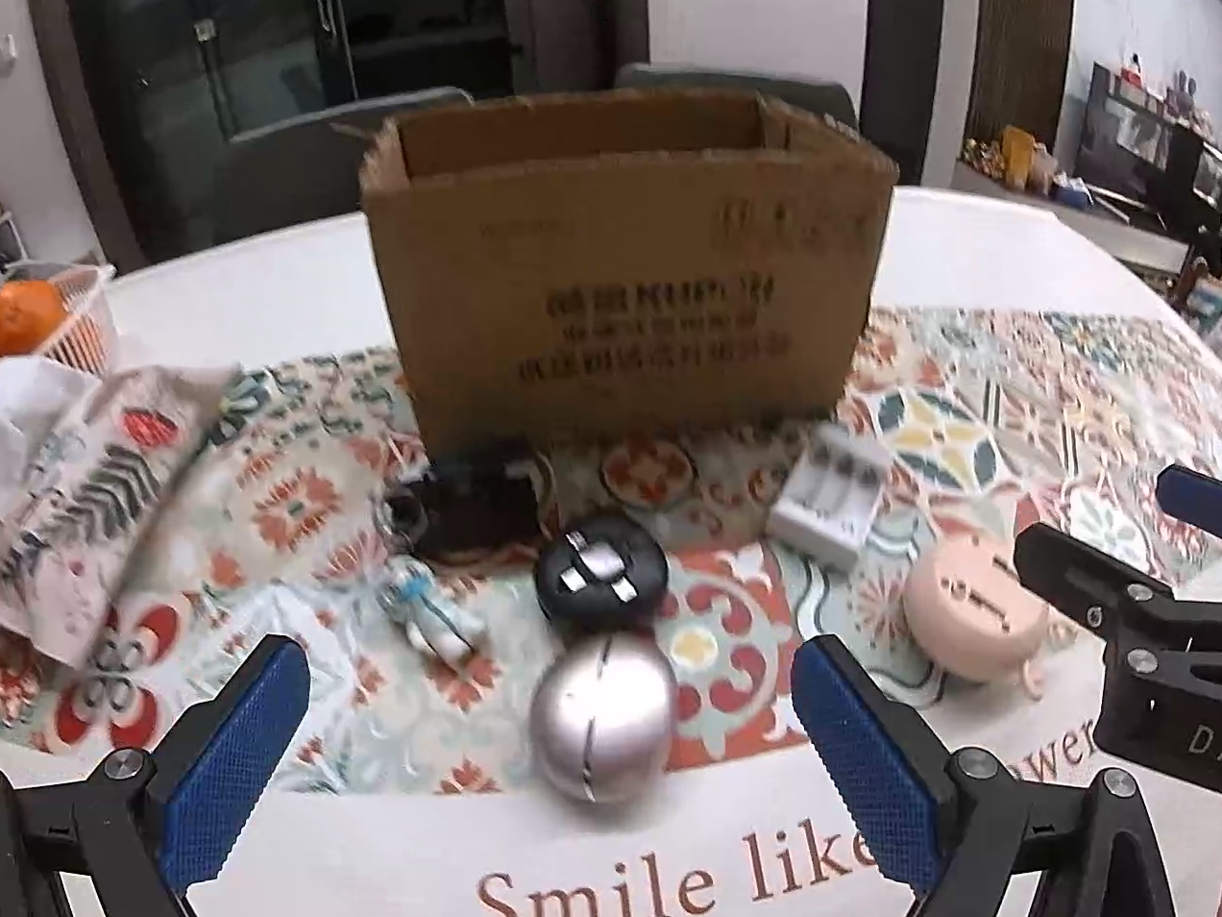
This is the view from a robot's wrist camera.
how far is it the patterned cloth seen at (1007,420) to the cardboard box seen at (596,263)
29.4 cm
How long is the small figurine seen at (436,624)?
4.7 cm
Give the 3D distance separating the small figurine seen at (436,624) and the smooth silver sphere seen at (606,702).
7.6 cm
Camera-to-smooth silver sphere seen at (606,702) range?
18.4 cm
